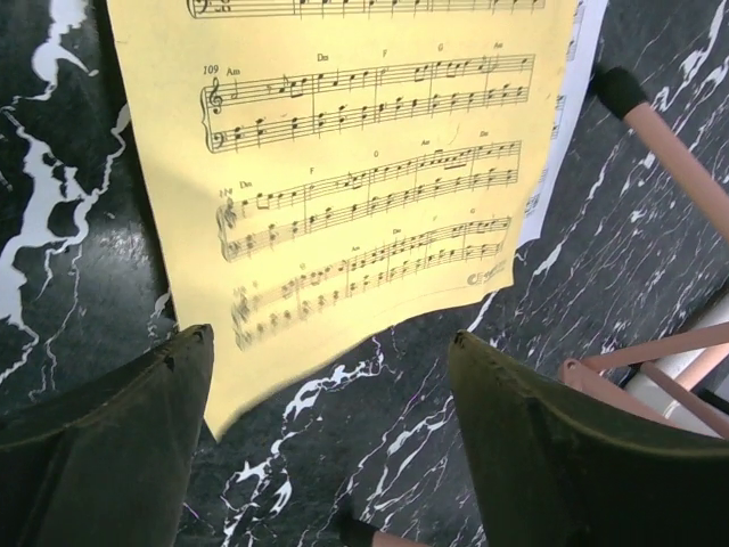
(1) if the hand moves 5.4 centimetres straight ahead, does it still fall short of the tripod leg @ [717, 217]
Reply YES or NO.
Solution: YES.
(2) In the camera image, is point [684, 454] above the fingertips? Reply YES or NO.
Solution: NO.
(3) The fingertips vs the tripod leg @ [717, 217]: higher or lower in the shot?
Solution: Lower.
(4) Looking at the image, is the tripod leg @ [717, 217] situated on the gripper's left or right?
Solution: right
